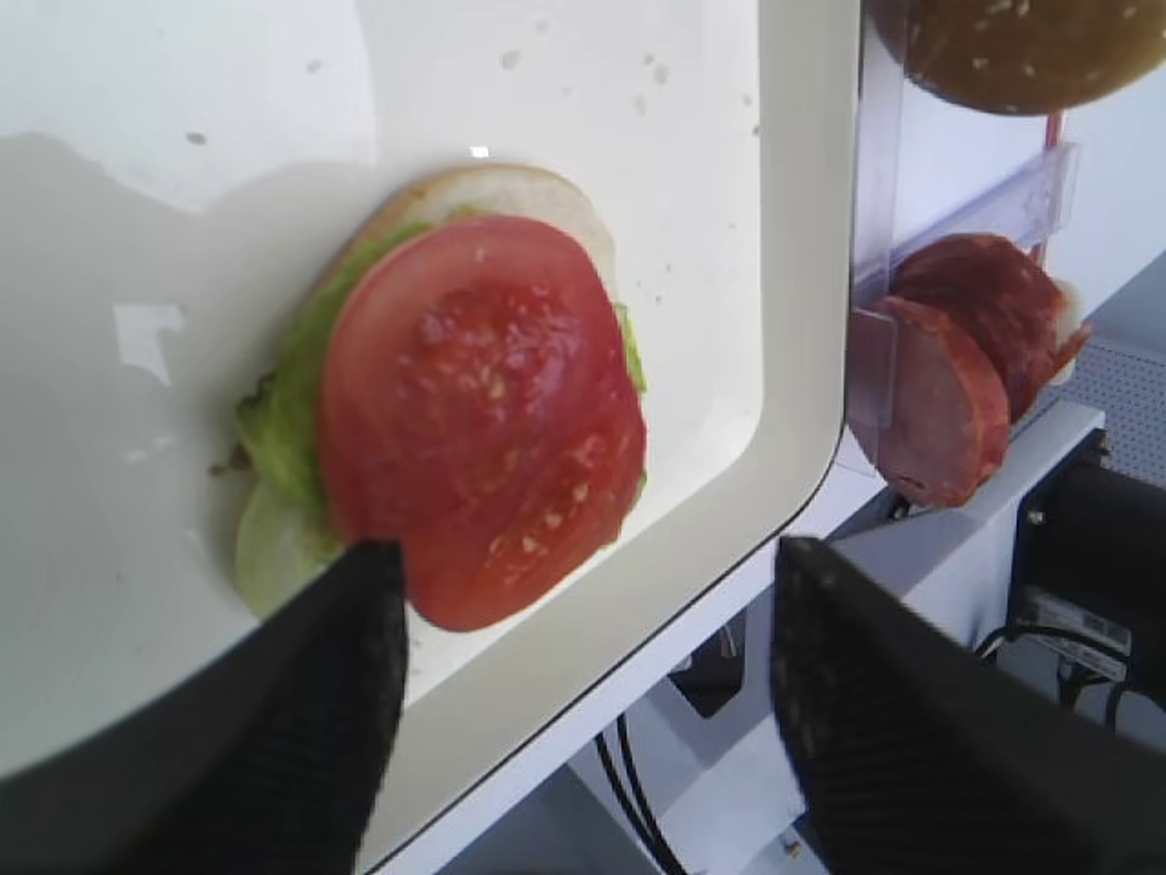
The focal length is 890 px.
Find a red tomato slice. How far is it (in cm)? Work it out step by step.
Location: (483, 438)
Opposite edges: (425, 236), (524, 606)
Size in the image = sqrt((524 - 425)**2 + (606 - 236)**2) = 383 px
Real size ~ 7.1 cm
Depth = focal length * real size / size in the image = 890 * 7.1 / 383 = 16.5 cm
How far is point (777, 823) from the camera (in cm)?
55.9
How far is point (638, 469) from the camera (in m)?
0.192
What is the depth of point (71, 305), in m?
0.142
